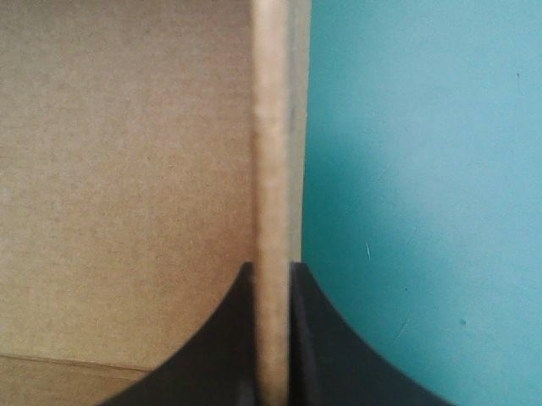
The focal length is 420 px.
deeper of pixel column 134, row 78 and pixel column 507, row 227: pixel column 507, row 227
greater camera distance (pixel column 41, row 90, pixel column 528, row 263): pixel column 528, row 263
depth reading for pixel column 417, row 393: 6.3cm
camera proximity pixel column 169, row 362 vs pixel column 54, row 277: pixel column 169, row 362
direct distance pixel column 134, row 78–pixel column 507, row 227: 24.8cm
